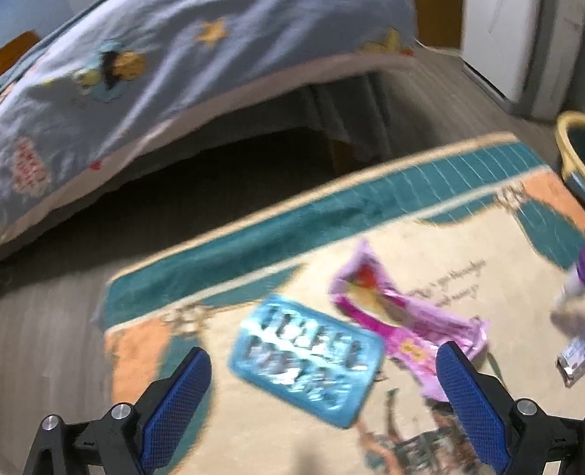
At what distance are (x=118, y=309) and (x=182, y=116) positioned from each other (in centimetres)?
29.6

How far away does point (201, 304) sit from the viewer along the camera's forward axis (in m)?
0.234

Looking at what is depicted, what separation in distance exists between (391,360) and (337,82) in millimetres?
397

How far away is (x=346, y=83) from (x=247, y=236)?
0.313 meters

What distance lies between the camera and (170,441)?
0.068 meters

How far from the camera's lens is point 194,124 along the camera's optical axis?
0.419m

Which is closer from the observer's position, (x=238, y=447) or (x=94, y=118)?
(x=238, y=447)

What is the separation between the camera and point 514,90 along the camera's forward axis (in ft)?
1.986

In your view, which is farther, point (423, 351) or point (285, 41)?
point (285, 41)

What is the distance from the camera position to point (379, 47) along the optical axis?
301 mm

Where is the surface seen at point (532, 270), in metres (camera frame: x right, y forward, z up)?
(0.200, 0.184, -0.022)

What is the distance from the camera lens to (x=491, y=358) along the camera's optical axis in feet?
0.519

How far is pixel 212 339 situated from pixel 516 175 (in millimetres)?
336

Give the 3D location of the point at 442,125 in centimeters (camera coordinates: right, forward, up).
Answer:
(39.1, 67.2, 31.4)

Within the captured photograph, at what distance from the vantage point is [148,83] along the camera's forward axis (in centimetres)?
37.9

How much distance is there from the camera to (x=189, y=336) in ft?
0.723

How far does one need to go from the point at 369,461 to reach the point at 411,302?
11.0 centimetres

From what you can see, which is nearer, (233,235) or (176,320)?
(176,320)

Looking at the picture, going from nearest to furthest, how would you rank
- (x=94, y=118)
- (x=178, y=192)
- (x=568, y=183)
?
(x=568, y=183), (x=94, y=118), (x=178, y=192)

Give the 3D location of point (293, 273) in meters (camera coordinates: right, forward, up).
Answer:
(0.001, 0.233, -0.029)

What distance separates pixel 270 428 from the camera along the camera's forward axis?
0.547ft

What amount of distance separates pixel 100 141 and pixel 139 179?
0.378 metres

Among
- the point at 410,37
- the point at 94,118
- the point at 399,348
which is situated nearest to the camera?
the point at 399,348
